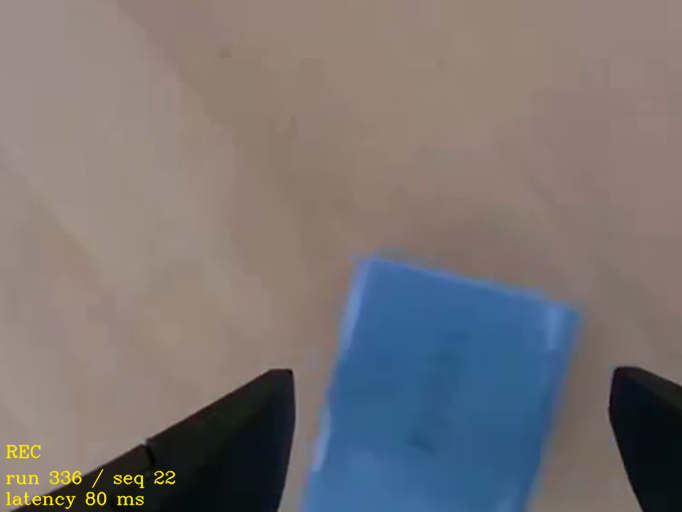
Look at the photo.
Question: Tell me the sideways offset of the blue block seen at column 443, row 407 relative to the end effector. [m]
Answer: 0.003 m to the left

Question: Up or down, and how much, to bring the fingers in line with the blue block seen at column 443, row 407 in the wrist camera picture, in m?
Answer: 0.003 m down

